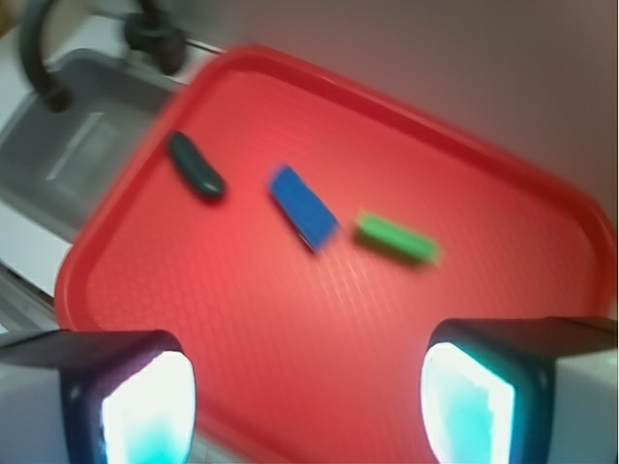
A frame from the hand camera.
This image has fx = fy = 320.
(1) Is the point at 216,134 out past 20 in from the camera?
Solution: No.
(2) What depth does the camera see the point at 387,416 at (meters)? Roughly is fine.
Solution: 0.23 m.
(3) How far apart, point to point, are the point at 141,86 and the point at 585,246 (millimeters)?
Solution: 452 mm.
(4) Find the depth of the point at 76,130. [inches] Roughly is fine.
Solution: 12 in.
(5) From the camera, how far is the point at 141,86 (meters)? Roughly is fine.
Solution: 0.31 m.
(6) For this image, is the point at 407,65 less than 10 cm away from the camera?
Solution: No.
